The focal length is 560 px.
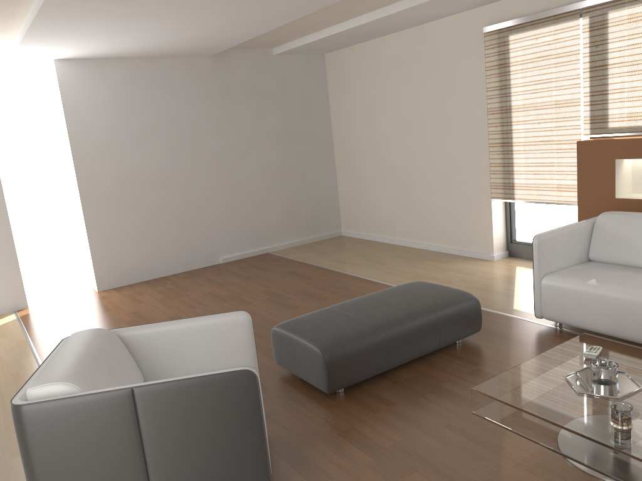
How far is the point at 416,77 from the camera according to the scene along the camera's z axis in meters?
6.21

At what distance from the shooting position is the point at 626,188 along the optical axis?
15.0 ft

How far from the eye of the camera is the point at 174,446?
2119 mm

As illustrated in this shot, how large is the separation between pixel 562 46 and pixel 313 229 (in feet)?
13.1

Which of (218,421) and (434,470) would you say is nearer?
(218,421)

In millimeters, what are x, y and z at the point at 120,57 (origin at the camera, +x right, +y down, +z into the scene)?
(-2193, -2001, 6088)

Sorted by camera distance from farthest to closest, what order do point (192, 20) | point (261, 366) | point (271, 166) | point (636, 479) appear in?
1. point (271, 166)
2. point (192, 20)
3. point (261, 366)
4. point (636, 479)

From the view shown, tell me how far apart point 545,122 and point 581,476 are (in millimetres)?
3483

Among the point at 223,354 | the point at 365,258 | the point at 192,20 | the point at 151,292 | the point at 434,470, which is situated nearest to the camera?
the point at 434,470

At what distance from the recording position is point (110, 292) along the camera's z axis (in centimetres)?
613

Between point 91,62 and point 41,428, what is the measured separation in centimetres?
490

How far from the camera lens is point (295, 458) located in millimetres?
2650

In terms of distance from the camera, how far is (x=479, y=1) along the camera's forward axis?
5075 millimetres

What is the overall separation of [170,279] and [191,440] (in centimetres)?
453

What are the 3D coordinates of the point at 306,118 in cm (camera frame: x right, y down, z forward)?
(-19, -165, 749)

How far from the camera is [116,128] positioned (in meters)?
6.15

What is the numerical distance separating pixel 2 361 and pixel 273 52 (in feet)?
15.5

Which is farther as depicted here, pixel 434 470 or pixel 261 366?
pixel 261 366

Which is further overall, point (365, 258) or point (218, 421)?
point (365, 258)

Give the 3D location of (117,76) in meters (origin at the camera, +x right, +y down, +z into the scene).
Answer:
(-2.23, -1.80, 6.10)

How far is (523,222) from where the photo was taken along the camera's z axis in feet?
18.7

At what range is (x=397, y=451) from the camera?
103 inches

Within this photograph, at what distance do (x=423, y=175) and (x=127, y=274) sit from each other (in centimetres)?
359
